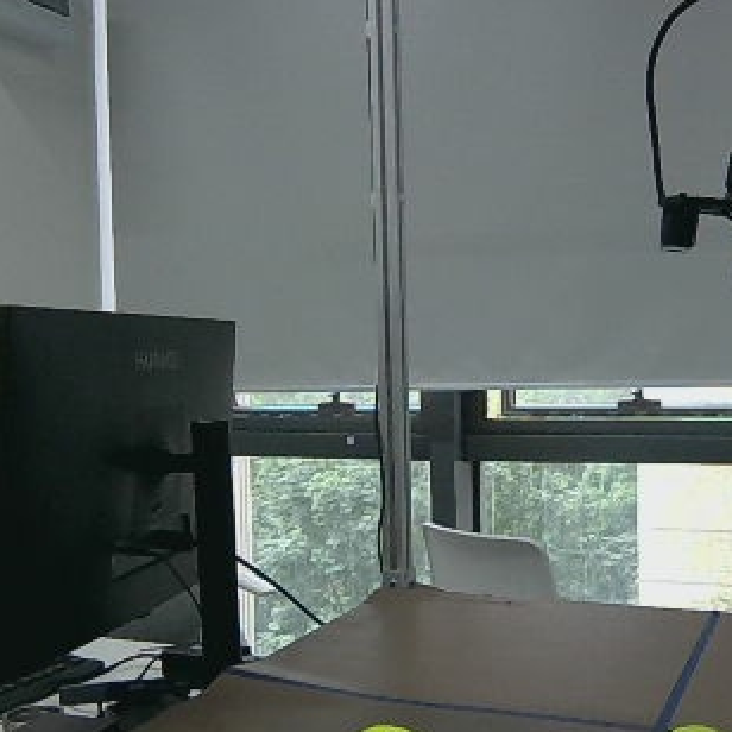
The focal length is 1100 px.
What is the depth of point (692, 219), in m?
0.77
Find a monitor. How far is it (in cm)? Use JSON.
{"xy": [112, 519], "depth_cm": 107.3}
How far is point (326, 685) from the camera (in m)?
0.99
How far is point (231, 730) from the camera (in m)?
0.89
